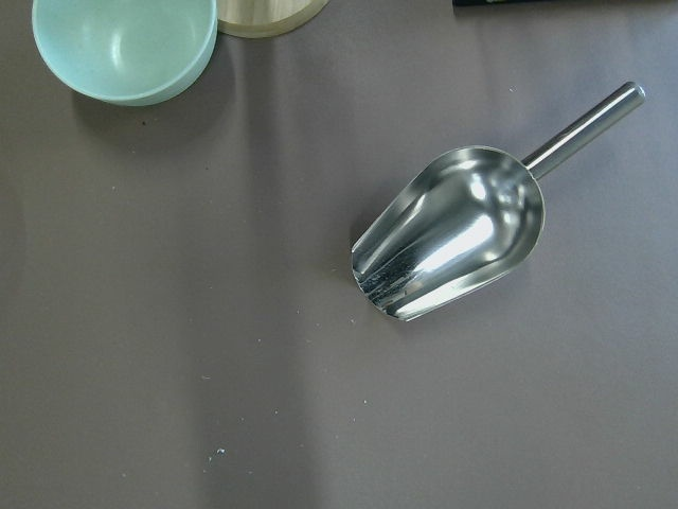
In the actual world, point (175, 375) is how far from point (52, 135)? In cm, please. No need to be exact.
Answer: around 22 centimetres
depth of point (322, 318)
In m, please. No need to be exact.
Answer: around 0.39 metres
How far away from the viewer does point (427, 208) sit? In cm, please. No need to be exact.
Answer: around 36 centimetres
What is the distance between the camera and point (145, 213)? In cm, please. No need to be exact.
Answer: around 40 centimetres
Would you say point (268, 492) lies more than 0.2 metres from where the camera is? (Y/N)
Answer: Y
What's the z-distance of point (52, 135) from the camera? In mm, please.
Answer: around 405 millimetres
